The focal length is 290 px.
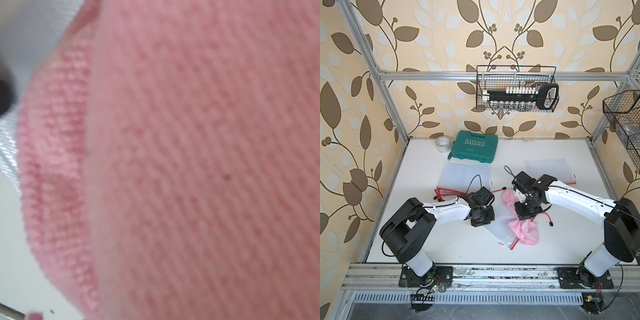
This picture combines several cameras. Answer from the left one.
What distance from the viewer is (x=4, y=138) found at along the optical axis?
0.564 ft

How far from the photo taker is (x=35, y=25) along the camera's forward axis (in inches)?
5.53

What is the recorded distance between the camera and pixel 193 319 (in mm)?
61

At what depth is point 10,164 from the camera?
0.587 feet
